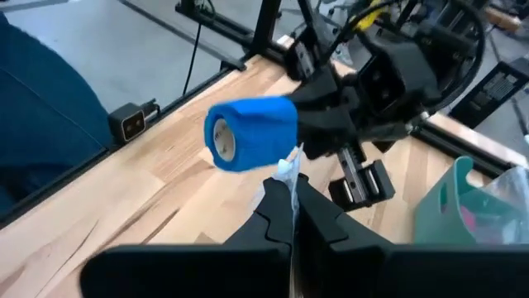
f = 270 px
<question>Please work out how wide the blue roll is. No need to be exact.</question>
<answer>50 millimeters</answer>
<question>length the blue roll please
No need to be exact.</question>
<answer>70 millimeters</answer>
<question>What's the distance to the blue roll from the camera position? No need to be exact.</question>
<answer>176 millimeters</answer>
